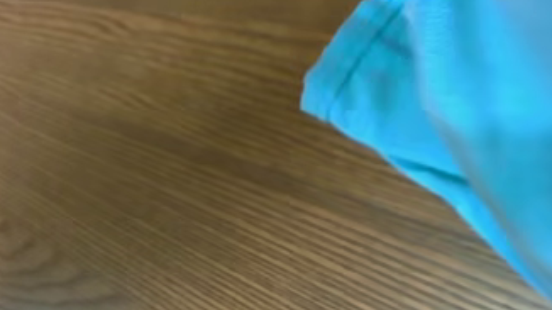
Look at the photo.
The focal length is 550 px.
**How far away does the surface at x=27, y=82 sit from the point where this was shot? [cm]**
42.1

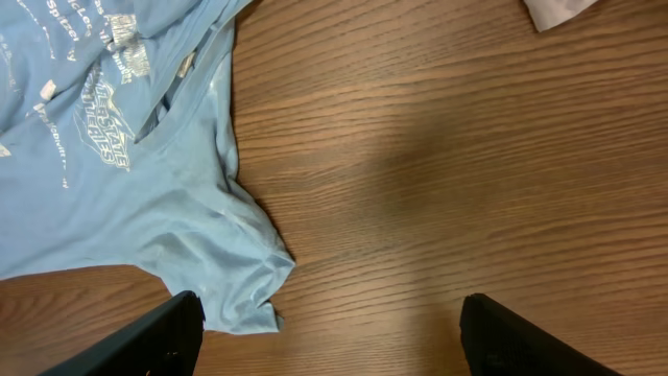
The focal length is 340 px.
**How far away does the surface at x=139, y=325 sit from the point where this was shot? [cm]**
7.1

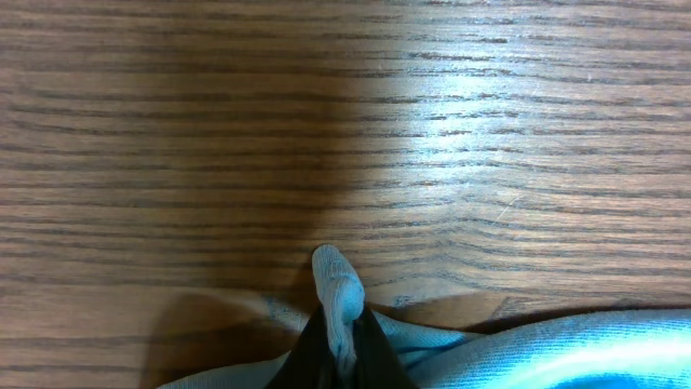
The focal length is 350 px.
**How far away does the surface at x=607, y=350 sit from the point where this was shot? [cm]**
9.2

